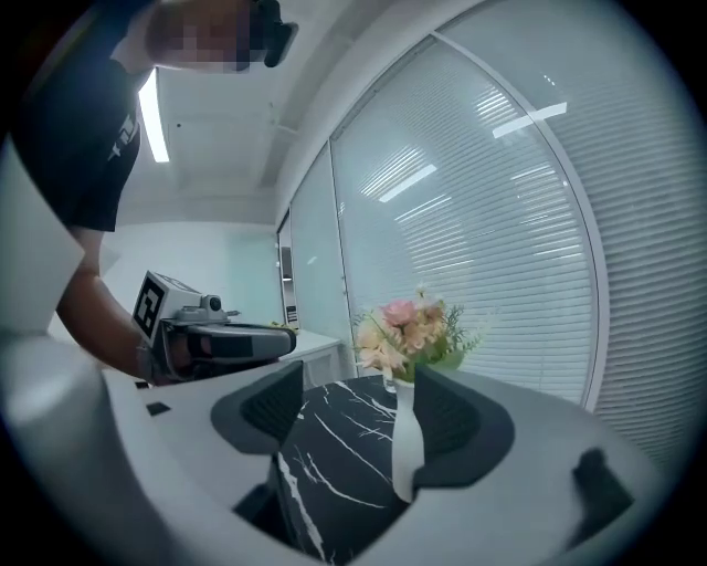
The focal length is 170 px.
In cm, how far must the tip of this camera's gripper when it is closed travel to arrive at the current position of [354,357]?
105.1

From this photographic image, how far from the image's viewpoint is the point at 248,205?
2.49m

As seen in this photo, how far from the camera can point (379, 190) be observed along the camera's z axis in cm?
80.3

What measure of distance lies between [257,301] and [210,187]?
2.22 metres

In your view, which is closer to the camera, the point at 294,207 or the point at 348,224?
the point at 348,224

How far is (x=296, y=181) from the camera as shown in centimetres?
173.4

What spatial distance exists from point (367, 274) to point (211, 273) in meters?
2.58

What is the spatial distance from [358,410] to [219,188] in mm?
3627

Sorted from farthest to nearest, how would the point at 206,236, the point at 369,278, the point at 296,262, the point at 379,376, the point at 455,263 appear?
the point at 206,236 > the point at 296,262 > the point at 369,278 > the point at 379,376 > the point at 455,263

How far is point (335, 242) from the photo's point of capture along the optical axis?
1136mm

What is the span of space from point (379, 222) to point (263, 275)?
232.5 centimetres

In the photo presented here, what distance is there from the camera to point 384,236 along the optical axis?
80.4cm

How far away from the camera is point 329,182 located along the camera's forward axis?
3.832ft

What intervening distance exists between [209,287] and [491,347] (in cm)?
313.0

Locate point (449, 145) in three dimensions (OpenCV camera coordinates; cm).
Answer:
(36.3, -52.5, 48.4)

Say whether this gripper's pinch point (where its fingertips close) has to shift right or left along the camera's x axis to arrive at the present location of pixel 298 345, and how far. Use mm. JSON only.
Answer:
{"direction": "left", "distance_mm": 399}

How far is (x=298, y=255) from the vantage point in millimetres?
1711

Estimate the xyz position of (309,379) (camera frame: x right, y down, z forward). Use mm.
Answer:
(-317, 693, 1062)

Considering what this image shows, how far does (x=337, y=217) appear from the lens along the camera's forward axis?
1.10m

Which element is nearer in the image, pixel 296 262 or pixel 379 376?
pixel 379 376

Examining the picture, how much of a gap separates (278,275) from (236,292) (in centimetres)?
71.7

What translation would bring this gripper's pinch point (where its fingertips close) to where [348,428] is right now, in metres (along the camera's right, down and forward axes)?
(-0.010, 0.344, 0.260)

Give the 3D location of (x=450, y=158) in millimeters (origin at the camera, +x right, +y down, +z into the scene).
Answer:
(360, -465, 494)

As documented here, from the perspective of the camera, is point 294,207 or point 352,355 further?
point 294,207

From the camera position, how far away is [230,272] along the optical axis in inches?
88.79

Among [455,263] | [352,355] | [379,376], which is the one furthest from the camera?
[352,355]

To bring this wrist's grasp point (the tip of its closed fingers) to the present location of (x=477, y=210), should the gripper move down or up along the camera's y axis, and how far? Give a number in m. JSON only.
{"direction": "up", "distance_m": 0.289}
